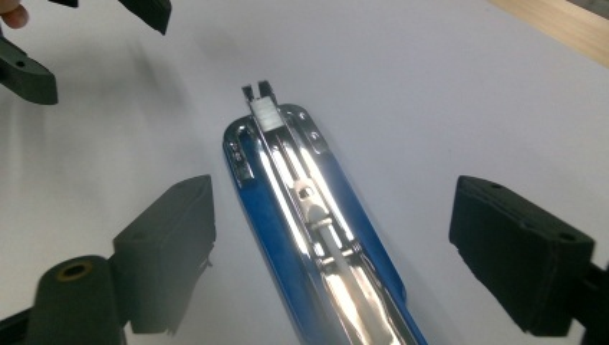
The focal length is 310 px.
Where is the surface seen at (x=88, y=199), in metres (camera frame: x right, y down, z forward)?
(-0.126, 0.016, 0.181)

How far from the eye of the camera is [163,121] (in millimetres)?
216

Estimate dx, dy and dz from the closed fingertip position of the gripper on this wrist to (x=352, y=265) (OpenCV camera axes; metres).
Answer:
(0.009, 0.028, 0.004)

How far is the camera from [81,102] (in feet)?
0.77

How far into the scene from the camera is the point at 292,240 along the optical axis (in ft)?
0.46

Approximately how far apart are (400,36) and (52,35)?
323 millimetres

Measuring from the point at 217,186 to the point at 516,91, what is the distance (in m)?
0.21

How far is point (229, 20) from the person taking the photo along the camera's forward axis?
11.47 inches

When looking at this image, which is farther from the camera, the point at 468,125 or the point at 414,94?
the point at 414,94

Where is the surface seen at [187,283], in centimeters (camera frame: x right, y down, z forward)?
(-2.8, 2.7, 7.5)

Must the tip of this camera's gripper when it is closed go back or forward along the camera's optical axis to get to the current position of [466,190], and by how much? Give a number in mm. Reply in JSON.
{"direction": "back", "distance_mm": 25}

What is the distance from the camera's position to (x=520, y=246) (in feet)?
0.23

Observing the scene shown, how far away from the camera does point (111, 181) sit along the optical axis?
18.8 cm

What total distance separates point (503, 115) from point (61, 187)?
279 millimetres

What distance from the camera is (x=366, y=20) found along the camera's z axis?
276mm

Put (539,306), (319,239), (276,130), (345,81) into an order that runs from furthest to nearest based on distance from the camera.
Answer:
(345,81) > (276,130) > (319,239) > (539,306)

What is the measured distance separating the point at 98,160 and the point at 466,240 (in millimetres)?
211

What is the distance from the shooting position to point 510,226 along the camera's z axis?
0.07 metres

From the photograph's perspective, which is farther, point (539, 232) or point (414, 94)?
point (414, 94)

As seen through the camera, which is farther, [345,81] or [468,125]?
[345,81]

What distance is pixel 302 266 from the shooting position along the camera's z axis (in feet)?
0.44

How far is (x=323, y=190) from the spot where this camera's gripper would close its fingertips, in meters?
0.03

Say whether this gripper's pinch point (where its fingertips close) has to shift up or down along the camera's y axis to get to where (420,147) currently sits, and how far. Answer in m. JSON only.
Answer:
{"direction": "up", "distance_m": 0.021}

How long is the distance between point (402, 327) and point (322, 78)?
179mm

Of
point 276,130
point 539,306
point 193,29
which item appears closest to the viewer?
point 539,306

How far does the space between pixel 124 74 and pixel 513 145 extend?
0.940ft

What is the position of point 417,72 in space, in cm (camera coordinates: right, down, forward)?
(8.4, -7.3, 23.0)
